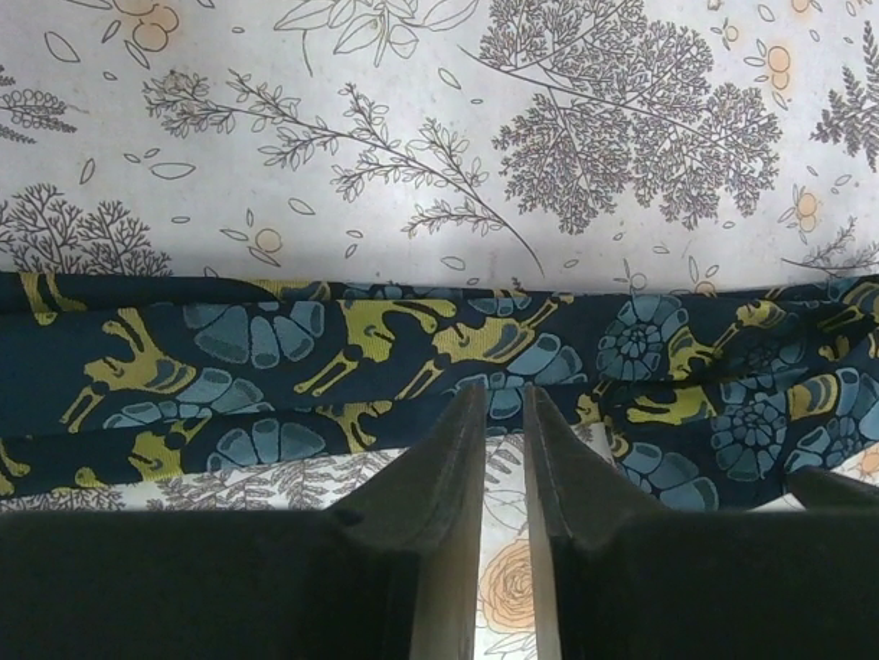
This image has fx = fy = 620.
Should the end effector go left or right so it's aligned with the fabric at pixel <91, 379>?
Left

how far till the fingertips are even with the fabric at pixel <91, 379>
1.2 centimeters

